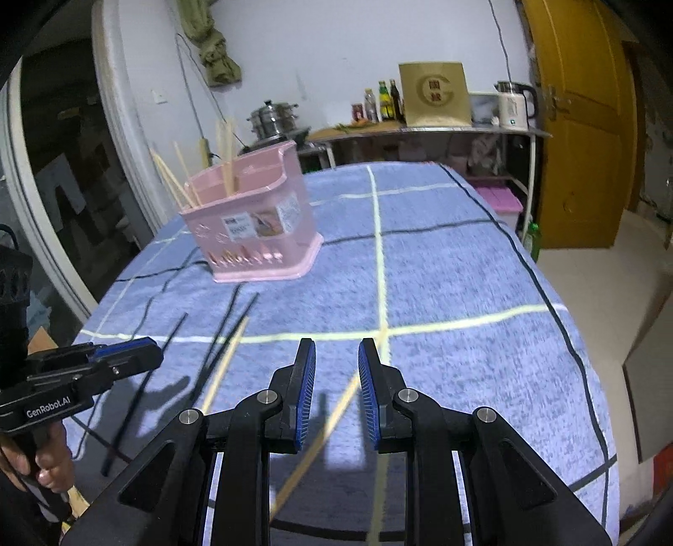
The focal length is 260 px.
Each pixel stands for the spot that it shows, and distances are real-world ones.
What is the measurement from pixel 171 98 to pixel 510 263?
1592 millimetres

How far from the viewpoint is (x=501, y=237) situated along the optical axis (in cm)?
25.6

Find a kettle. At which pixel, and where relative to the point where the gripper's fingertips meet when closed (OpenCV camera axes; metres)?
(513, 105), offset (0.782, -0.808, 0.592)

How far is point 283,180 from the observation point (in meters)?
0.246

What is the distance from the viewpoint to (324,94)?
126.9 centimetres

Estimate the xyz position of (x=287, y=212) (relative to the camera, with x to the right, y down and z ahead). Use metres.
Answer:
(-0.050, -0.073, 0.263)

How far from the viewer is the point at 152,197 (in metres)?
1.015

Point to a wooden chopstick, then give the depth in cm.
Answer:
(320, 445), 14.4 cm

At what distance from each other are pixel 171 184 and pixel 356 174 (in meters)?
0.393

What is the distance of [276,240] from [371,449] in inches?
8.59

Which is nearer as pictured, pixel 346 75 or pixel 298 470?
pixel 298 470

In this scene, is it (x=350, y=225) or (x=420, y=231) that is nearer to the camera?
(x=420, y=231)

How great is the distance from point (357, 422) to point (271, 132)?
1.415 metres

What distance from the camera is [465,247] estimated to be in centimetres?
26.1

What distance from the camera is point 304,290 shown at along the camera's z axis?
10.49 inches

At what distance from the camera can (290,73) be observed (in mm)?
1200

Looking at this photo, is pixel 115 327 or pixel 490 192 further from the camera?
pixel 490 192

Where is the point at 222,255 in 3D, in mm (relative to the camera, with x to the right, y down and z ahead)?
(-141, -33, 304)

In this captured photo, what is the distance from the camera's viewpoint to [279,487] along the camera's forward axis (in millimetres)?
124
